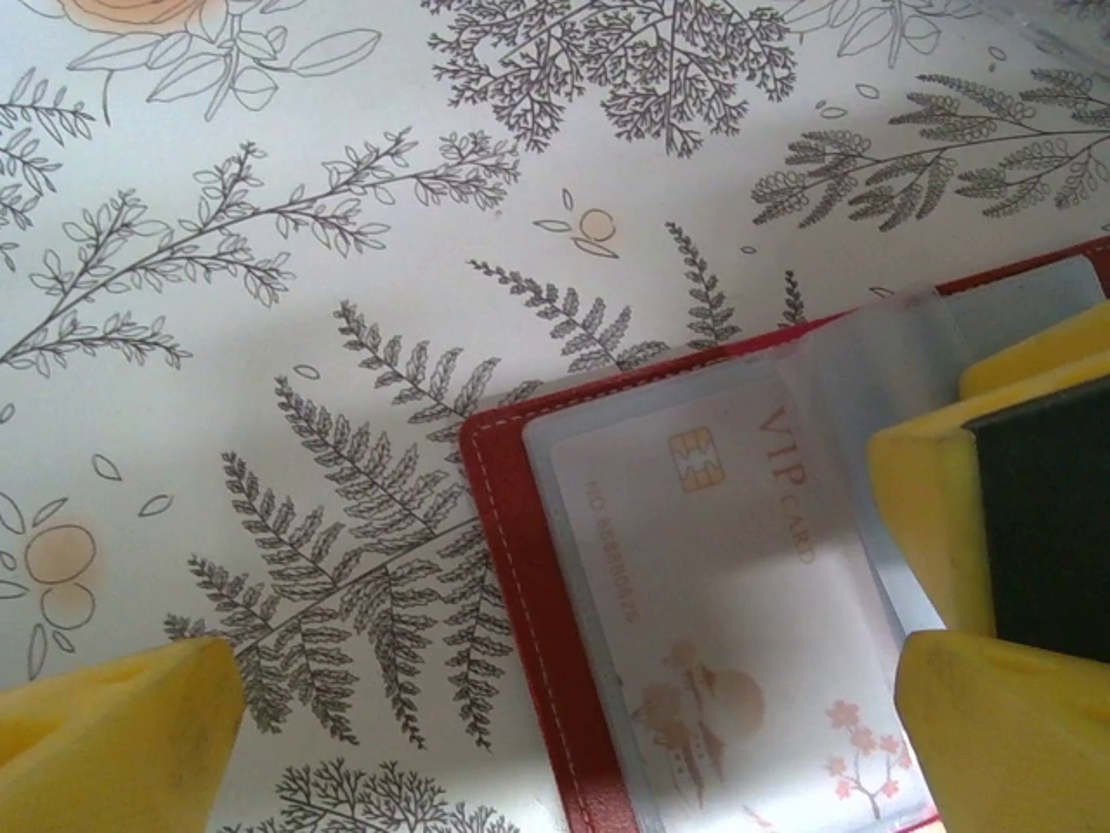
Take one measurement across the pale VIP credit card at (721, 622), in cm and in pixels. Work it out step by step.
True size ~ 5.8 cm
Opposite edges: (592, 661), (871, 578)
Size in pixels = sqrt((871 - 592)**2 + (661 - 578)**2) = 291 px
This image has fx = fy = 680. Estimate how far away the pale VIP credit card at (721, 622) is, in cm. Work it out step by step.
Distance = focal length * true size / size in pixels = 680 * 5.8 / 291 = 13.6 cm
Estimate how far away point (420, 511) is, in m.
0.136
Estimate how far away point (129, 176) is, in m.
0.139
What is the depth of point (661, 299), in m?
0.145
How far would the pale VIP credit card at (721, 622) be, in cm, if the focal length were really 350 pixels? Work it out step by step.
Distance = focal length * true size / size in pixels = 350 * 5.8 / 291 = 7.0 cm
